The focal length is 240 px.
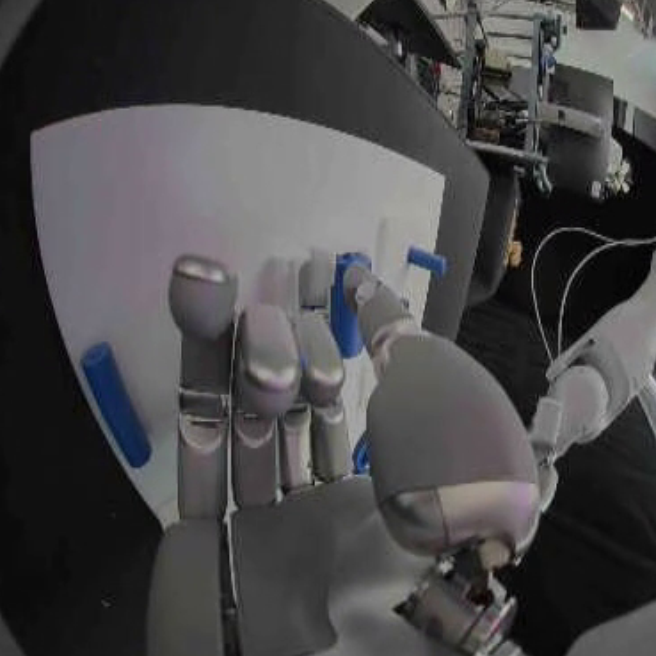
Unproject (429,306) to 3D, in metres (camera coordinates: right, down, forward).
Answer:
(0.175, -0.031, 0.389)

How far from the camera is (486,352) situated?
183.0 cm

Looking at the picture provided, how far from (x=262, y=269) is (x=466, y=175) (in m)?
0.42

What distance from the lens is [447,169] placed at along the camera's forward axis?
0.967 feet

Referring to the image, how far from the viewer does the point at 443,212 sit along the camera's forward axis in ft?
1.06

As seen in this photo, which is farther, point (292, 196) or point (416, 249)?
point (416, 249)

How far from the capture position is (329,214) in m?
0.16

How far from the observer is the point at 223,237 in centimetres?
11.5

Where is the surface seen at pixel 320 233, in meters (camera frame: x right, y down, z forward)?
(-0.005, -0.053, 0.163)

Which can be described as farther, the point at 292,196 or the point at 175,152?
the point at 292,196

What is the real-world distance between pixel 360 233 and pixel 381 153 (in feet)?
0.20

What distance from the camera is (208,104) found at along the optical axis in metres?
0.09

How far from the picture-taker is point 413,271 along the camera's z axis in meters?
0.29

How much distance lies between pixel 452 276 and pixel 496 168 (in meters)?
1.08

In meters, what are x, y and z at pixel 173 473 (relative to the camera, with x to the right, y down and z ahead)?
(-0.103, 0.074, 0.127)

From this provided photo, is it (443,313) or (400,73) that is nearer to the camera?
(400,73)

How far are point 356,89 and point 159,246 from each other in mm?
155

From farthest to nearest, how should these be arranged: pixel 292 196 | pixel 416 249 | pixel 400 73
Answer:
1. pixel 416 249
2. pixel 400 73
3. pixel 292 196

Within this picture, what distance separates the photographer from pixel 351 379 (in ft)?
0.80

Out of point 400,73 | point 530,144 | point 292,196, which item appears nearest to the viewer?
point 292,196

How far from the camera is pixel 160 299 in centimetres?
10.0

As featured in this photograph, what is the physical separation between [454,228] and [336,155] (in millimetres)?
327

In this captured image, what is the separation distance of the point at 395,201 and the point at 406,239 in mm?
45
